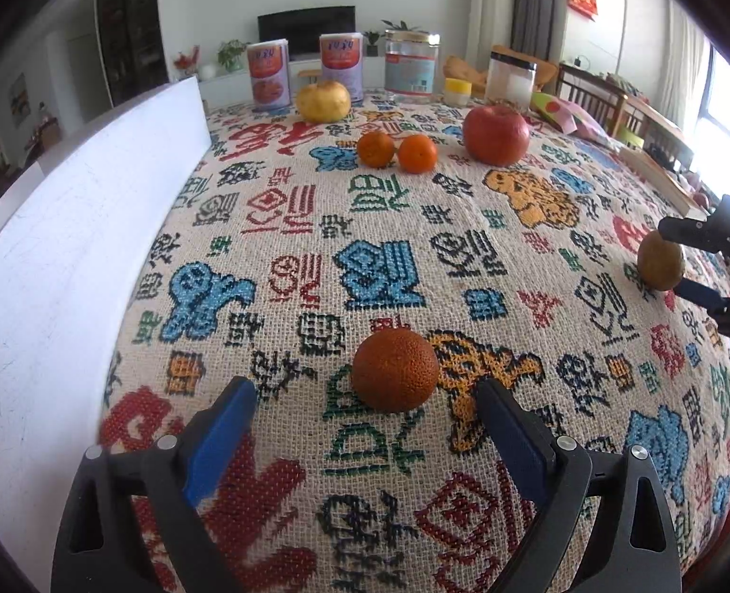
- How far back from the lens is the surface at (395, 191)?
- Somewhere near 20.6 centimeters.
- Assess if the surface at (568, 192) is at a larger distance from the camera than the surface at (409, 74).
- No
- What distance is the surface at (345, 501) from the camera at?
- The depth is 8.6 centimeters.
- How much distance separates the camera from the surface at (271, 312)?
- The surface at (271, 312) sits about 13.7 centimeters away.
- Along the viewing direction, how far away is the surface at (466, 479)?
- About 8.9 centimeters from the camera.
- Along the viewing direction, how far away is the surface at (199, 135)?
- Somewhere near 25.1 centimeters.
